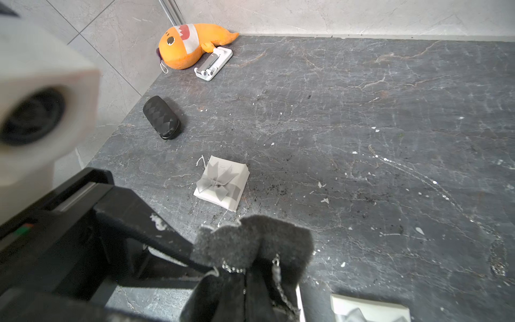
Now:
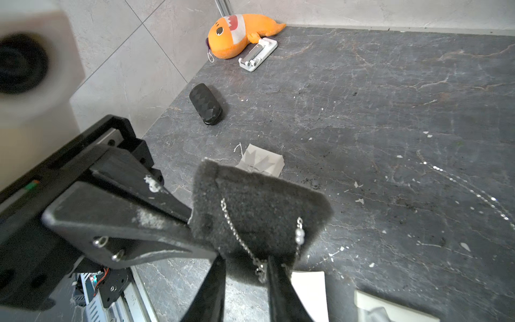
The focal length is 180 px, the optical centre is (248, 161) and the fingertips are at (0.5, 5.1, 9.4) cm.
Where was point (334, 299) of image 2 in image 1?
[312, 309]
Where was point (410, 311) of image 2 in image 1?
[382, 306]
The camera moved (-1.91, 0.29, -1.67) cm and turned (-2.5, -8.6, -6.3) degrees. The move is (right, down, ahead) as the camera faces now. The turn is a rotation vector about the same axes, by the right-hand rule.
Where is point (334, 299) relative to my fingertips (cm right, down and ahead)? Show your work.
Match in image 1: (312, 309)
Lens distortion: small
With the camera's turn undone = (312, 309) rotated by (2.5, 8.6, 6.3) degrees = (324, 312)
Parallax in y = 312 − 299 = 13 px
Pixels from centre = 312 − 161 = 151 px
Depth = (focal length × move down − pixels from centre × move ahead) ÷ parallax = (180 × 0.29 − 151 × (-1.67)) ÷ 13 = (52.2 − (-252.17)) ÷ 13 = 304.37 ÷ 13 = 23.4 cm
Right of the camera ≈ 11.2 cm
Down from the camera ≈ 16.8 cm
Offset = (right, down, depth) − fingertips = (11.2, 16.8, 23.4) − (0.5, 5.1, 9.4) = (10.7, 11.7, 14.0) cm
Between the fingers? no
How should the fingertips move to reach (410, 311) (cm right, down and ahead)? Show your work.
Match in image 1: (382, 306)
Lens distortion: small, but non-square pixels can throw off triangulation
Estimated depth ≈ 19.8 cm
Right of the camera ≈ 17.9 cm
Down from the camera ≈ 15.4 cm
Offset = (right, down, depth) − fingertips = (17.9, 15.4, 19.8) − (0.5, 5.1, 9.4) = (17.4, 10.3, 10.4) cm
Between the fingers? no
